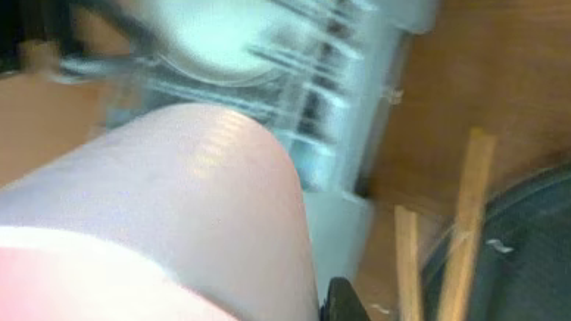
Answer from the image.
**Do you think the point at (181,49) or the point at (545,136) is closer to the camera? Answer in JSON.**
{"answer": "point at (545,136)"}

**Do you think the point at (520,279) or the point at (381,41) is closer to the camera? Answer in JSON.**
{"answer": "point at (520,279)"}

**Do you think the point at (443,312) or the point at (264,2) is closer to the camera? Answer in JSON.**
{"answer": "point at (443,312)"}

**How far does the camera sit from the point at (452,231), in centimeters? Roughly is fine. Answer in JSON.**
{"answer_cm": 34}

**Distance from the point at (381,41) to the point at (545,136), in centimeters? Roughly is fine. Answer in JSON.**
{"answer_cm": 14}

